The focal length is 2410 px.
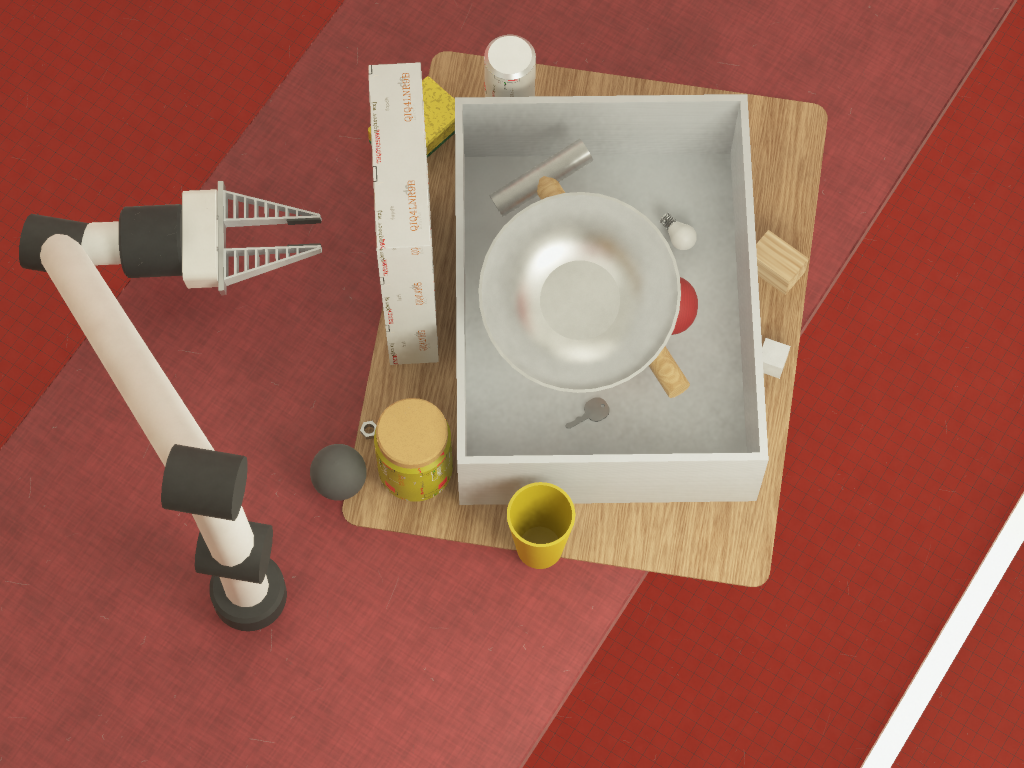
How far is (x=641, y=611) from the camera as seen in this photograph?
10.414ft

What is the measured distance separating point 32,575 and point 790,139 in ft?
3.015

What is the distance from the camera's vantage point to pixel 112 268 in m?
3.359

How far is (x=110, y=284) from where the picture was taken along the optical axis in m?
3.350

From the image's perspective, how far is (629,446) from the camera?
2.451 metres

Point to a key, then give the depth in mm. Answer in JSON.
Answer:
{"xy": [592, 412], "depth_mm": 2462}

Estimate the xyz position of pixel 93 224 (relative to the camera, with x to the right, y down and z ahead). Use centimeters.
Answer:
(-42.6, -16.2, 245.2)

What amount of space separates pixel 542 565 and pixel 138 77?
1373 millimetres

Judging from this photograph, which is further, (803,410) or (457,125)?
(803,410)

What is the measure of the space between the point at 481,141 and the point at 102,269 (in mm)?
983

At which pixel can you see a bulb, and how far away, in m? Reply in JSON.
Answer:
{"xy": [679, 232], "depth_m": 2.512}

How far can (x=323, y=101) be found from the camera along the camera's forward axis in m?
2.606

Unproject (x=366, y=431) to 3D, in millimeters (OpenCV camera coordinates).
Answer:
(-149, 49, 2459)

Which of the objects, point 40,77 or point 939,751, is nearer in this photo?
point 939,751

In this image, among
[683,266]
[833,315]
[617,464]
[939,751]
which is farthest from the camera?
[833,315]

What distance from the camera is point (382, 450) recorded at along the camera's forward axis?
2.339m

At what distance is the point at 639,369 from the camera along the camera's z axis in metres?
2.335

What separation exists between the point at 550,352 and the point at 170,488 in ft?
1.663

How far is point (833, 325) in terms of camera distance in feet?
10.923
